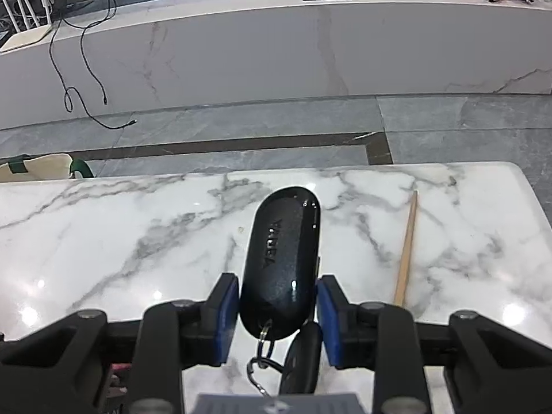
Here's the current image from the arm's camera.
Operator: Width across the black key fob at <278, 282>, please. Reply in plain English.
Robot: About 2.3 cm.
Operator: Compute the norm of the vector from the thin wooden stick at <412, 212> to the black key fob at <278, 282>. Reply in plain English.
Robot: Looks like 24.3 cm.
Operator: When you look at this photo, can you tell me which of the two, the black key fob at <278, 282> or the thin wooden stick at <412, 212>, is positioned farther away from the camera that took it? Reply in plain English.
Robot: The thin wooden stick is further away.
